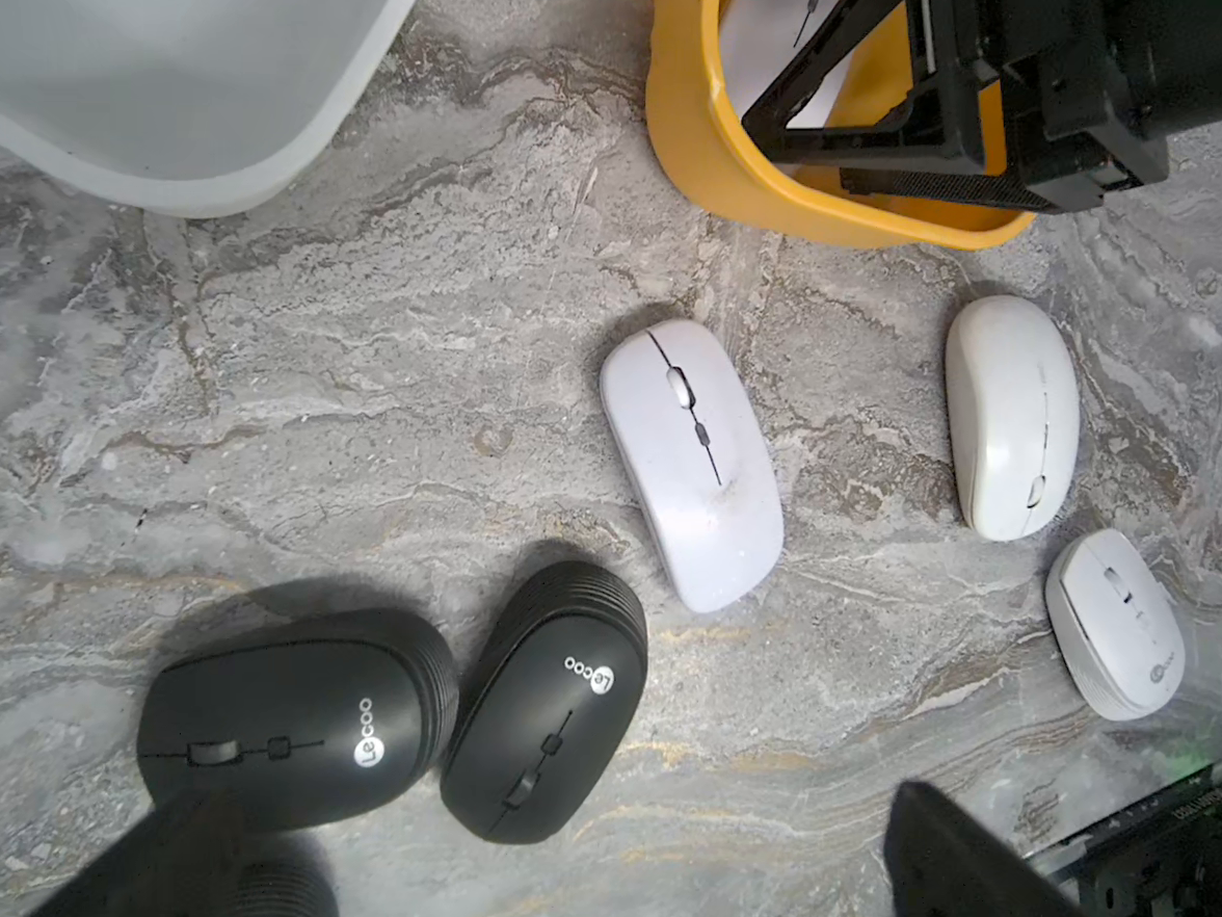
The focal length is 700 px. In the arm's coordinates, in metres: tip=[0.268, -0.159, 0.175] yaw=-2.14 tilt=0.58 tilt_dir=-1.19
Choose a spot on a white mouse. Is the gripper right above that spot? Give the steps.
White mouse: pixel (675, 401)
Going straight down, the gripper lands at: (398, 588)
Gap right in the picture ≈ 0.099 m
Gap up in the picture ≈ 0.063 m
Picture right, in the arm's axes = (cos(yaw), sin(yaw)) = (cos(-2.14), sin(-2.14)) = (-0.539, -0.842)
Picture up, in the arm's axes = (-sin(yaw), cos(yaw)) = (0.842, -0.539)
Move = gap right · picture right + gap up · picture up = 0.099 · (-0.539, -0.842) + 0.063 · (0.842, -0.539) = (0.000, -0.117) m
Target = tip + move = (0.268, -0.159) + (0.000, -0.117) = (0.268, -0.276) m
Length of the move = √(0.000² + (-0.117)²) = 0.117 m
Lined up (within 0.02 m)? 0.117 ≥ 0.02, so no
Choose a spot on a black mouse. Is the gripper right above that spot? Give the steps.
Black mouse: pixel (558, 679)
Going straight down, the gripper lands at: (398, 588)
Gap right in the picture ≈ 0.050 m
Gap up in the picture ≈ -0.028 m
Picture right, in the arm's axes = (cos(yaw), sin(yaw)) = (cos(-2.14), sin(-2.14)) = (-0.539, -0.842)
Picture up, in the arm's axes = (-sin(yaw), cos(yaw)) = (0.842, -0.539)
Move = gap right · picture right + gap up · picture up = 0.050 · (-0.539, -0.842) + (-0.028) · (0.842, -0.539) = (-0.051, -0.027) m
Target = tip + move = (0.268, -0.159) + (-0.051, -0.027) = (0.217, -0.186) m
Length of the move = √((-0.051)² + (-0.027)²) = 0.058 m
Lined up (within 0.02 m)? 0.058 ≥ 0.02, so no
